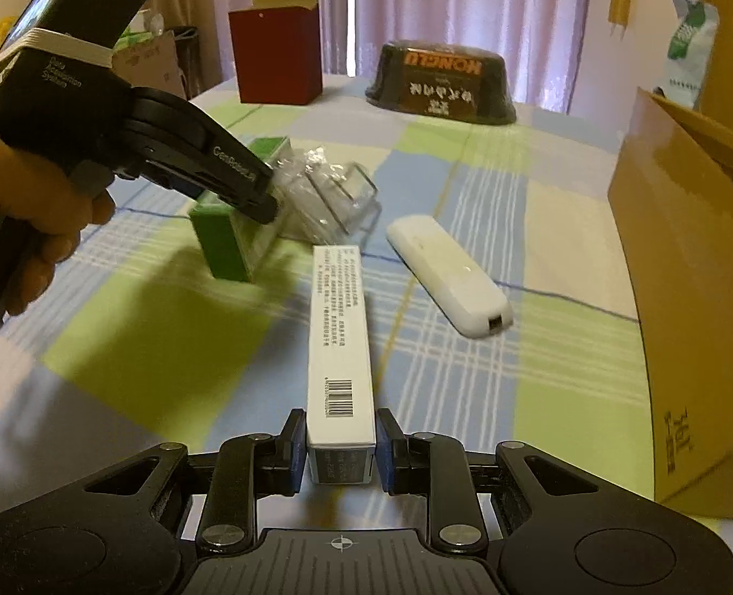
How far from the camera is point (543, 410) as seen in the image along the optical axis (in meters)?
0.196

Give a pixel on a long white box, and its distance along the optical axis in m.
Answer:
(340, 337), 0.155 m

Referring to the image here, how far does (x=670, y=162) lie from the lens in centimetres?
21.4

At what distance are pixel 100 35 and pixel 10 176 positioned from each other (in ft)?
0.214

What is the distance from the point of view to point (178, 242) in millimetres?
292

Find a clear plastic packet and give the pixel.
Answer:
[332, 202]

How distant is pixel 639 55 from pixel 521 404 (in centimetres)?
85.3

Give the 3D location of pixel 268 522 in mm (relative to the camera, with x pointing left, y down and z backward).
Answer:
(41, 97, -152)

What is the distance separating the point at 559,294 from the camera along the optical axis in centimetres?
26.1

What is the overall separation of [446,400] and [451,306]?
6.0cm

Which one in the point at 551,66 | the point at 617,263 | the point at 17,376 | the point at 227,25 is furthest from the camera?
the point at 227,25

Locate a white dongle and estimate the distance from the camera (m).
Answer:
[451, 283], 0.244 m

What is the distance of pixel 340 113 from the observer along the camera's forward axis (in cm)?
48.5

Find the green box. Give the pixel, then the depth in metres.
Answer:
(224, 240), 0.234 metres

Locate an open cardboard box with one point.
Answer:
(694, 283)

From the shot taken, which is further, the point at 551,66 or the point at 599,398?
the point at 551,66

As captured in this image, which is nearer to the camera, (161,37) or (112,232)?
(112,232)

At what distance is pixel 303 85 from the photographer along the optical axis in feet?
1.600

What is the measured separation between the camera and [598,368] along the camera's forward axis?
0.216m

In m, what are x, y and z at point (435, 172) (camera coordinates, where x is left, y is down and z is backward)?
(-0.067, -0.120, -0.373)

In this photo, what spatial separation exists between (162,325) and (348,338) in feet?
0.471

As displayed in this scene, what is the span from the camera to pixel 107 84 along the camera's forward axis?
11.5 centimetres
